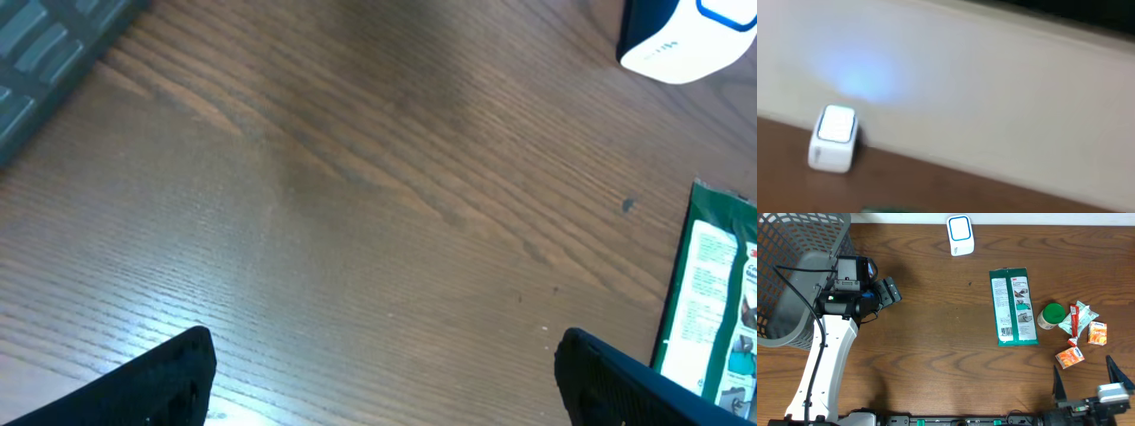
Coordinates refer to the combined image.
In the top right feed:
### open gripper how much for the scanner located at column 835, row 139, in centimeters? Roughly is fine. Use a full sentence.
The breadth of the scanner located at column 835, row 139 is about 9 centimeters.

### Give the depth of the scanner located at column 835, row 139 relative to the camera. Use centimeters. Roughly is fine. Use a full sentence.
The z-distance from the camera to the scanner located at column 835, row 139 is 69 centimeters.

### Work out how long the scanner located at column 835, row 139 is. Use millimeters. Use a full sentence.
The span of the scanner located at column 835, row 139 along its longest direction is 154 millimeters.

